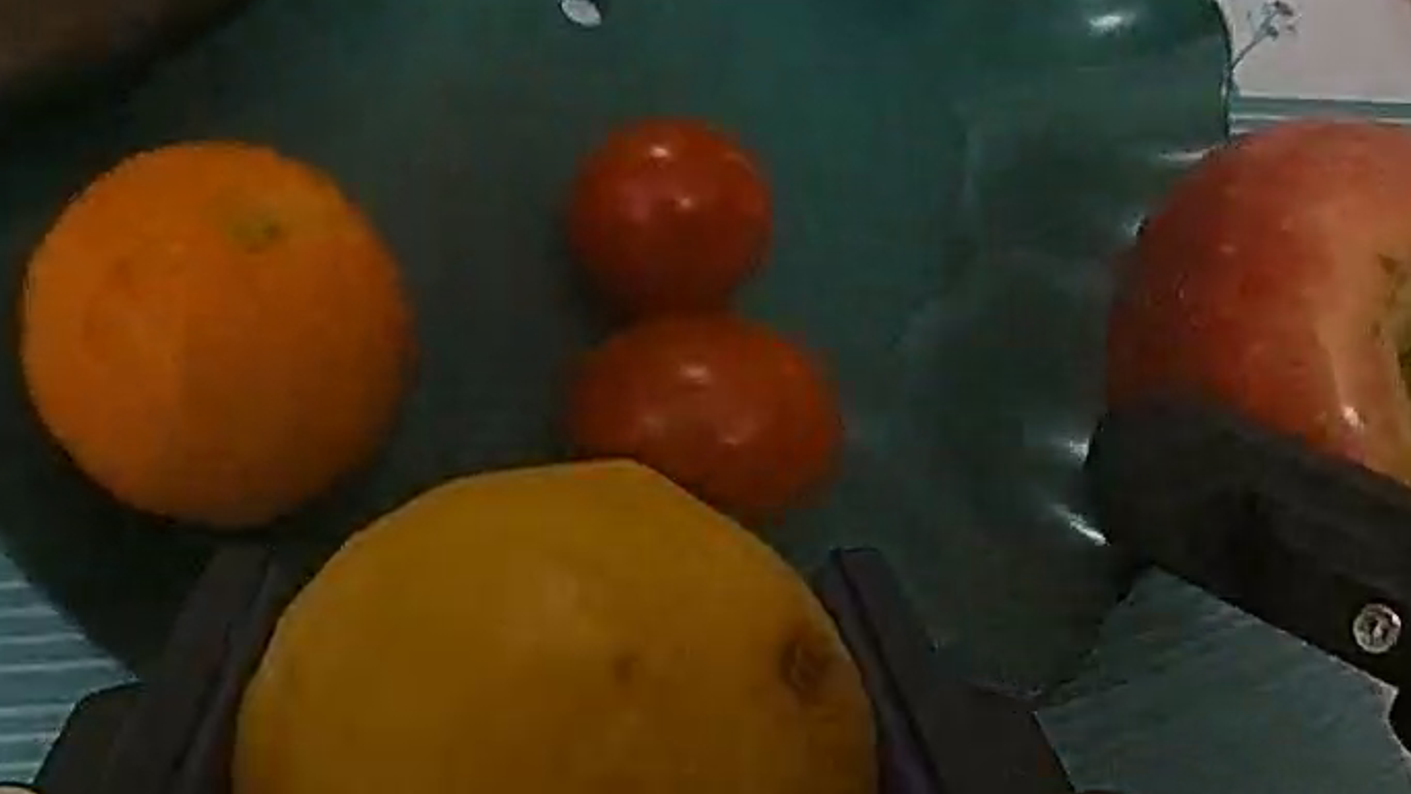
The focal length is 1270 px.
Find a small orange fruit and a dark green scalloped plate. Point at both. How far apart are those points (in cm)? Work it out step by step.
Small orange fruit: pixel (213, 309), depth ≈ 13.0 cm
Dark green scalloped plate: pixel (959, 133), depth ≈ 21.6 cm
Difference across the image ≈ 11.2 cm
Depth difference = 21.6 - 13.0 = 8.6 cm
Straight-line distance = √(difference across the image² + depth difference²) = √(11.2² + 8.6²) = 14.1 cm
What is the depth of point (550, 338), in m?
0.179
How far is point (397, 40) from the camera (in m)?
0.192
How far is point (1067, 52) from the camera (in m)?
0.222
